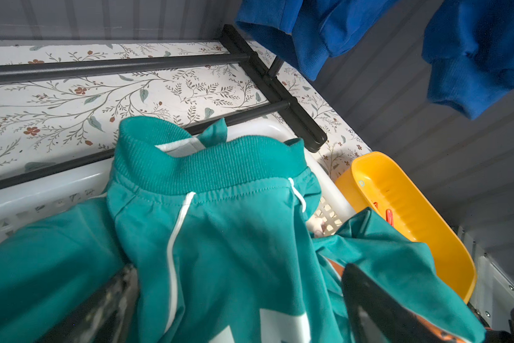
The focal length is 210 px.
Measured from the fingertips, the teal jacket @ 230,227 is 41 mm away.
